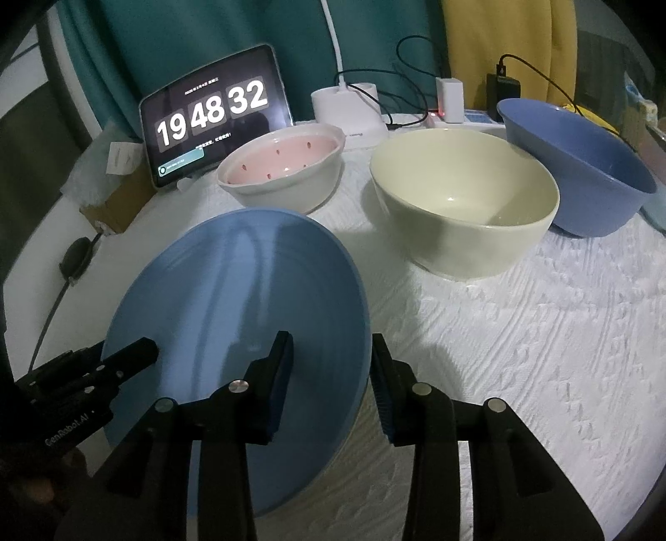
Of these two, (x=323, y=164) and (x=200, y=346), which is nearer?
(x=200, y=346)

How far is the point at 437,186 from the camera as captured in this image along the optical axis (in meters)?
0.182

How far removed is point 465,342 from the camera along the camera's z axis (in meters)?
0.128

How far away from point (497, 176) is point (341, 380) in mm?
176

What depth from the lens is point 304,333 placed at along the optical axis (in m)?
0.130

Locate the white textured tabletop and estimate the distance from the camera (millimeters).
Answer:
[541,333], 114 millimeters

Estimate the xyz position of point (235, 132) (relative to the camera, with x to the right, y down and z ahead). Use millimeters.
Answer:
(-138, -205, 320)

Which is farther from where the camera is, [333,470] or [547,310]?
[547,310]

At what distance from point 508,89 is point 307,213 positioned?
30.8 cm

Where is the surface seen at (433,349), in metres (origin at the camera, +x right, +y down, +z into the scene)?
(0.058, 0.043, 0.131)

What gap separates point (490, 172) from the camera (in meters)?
0.156

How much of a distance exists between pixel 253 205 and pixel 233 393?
0.528ft

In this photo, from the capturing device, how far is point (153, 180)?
1.087 feet

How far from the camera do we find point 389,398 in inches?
2.91

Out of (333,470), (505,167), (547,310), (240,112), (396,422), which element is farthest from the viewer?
(240,112)

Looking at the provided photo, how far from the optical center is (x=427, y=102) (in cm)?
31.6

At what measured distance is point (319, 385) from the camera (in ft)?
0.356

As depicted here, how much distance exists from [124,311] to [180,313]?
0.054 metres
